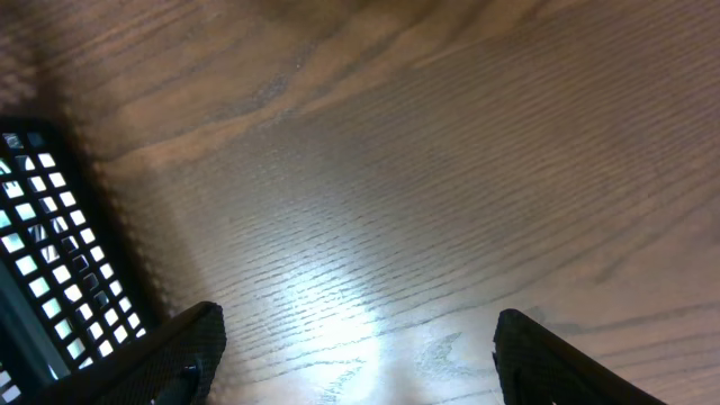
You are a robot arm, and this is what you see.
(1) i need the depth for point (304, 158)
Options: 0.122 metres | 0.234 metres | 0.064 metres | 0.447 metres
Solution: 0.234 metres
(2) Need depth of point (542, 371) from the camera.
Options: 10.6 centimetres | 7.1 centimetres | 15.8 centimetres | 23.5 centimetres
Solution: 7.1 centimetres
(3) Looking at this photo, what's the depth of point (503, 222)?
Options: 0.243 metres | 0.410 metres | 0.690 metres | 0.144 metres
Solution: 0.243 metres
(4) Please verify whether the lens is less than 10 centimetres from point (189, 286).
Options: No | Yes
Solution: No
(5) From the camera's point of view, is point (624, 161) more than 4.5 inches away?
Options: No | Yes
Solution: Yes
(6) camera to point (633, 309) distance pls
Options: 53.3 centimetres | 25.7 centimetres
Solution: 25.7 centimetres
